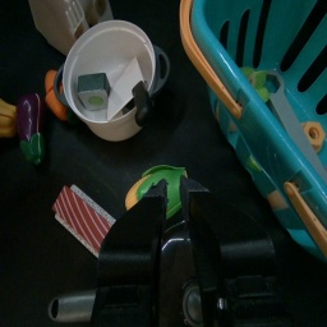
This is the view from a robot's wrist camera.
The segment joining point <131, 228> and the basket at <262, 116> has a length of 10.2 cm.
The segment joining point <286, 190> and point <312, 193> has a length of 1.5 cm.
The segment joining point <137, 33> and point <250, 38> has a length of 14.5 cm.
